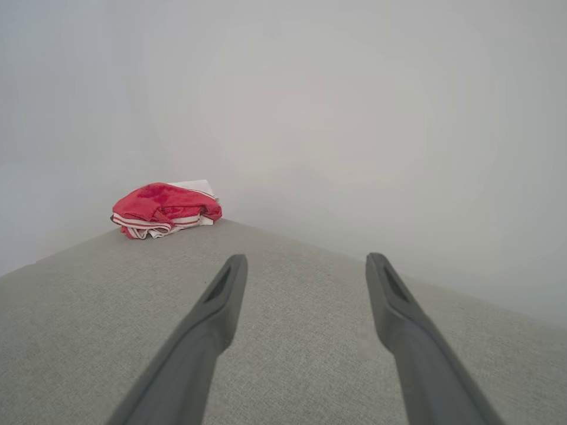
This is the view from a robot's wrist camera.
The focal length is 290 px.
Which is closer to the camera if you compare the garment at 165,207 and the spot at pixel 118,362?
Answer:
The spot at pixel 118,362
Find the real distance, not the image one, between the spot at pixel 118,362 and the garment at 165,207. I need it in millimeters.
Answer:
About 293 mm
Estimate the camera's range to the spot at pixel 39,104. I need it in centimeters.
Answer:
About 76.6 cm
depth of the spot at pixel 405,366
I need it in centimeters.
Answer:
About 7.0 cm
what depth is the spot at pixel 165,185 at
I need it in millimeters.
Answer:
About 546 mm
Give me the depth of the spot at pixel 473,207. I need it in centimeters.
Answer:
About 43.3 cm
